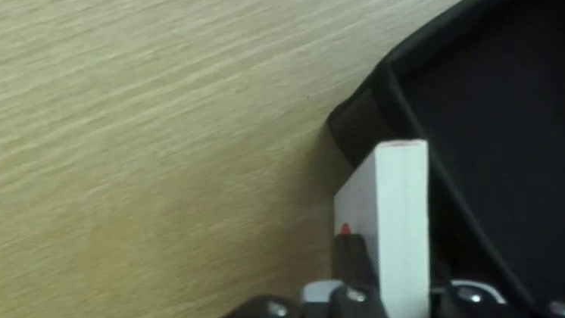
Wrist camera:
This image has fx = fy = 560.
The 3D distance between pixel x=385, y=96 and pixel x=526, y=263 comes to 11.3 centimetres.
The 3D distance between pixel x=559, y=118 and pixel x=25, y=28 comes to 23.2 centimetres.
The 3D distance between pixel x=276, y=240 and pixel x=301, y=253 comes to 1.2 centimetres.
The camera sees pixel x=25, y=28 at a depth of 22.7 centimetres.
